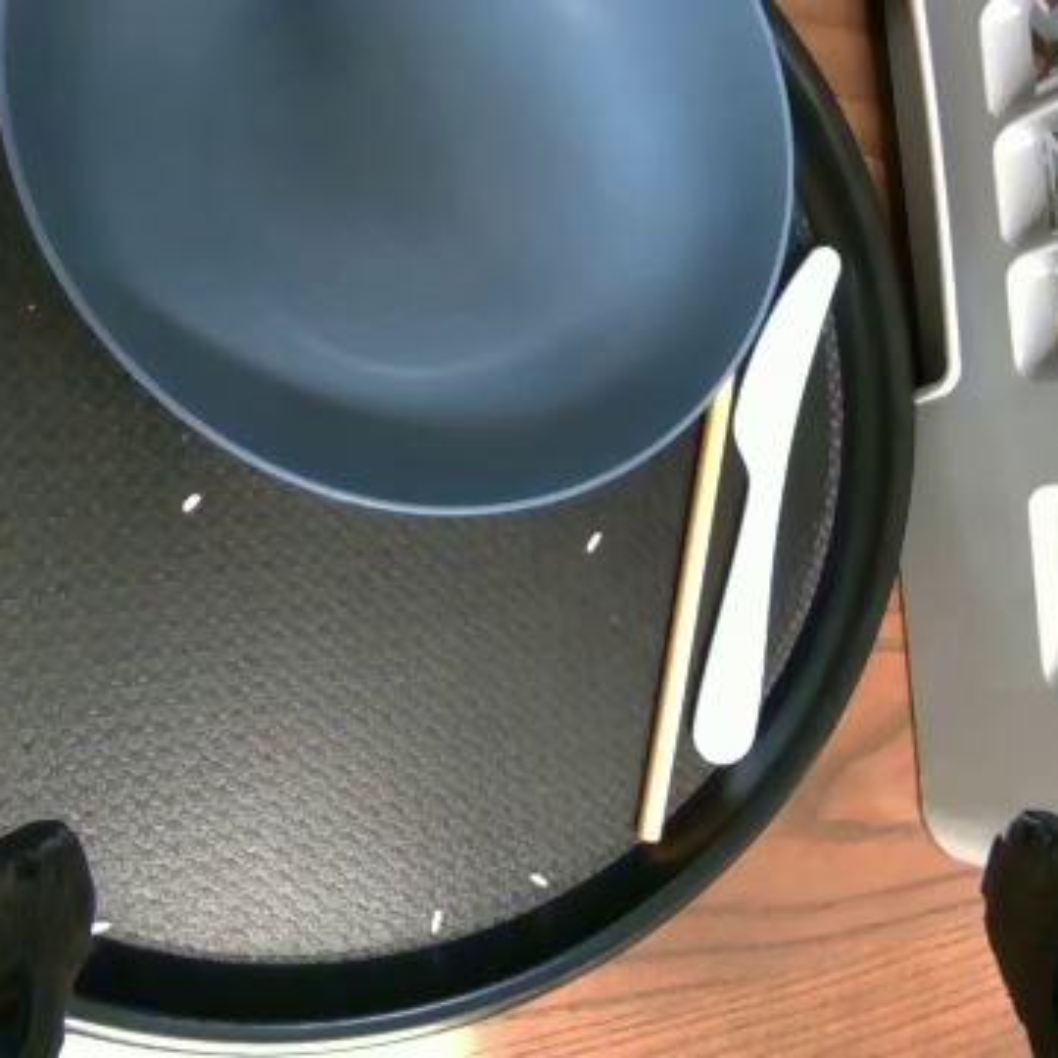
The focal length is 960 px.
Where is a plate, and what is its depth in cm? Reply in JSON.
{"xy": [389, 239], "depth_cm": 28.0}
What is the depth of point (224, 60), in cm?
26.3
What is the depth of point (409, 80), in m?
0.28
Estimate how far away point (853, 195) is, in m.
0.32
